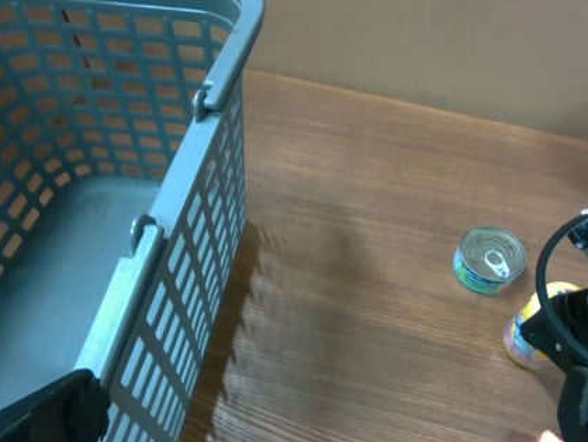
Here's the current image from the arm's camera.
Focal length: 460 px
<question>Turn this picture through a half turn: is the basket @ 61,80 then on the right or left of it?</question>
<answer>right</answer>
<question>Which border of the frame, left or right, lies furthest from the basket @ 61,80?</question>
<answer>right</answer>
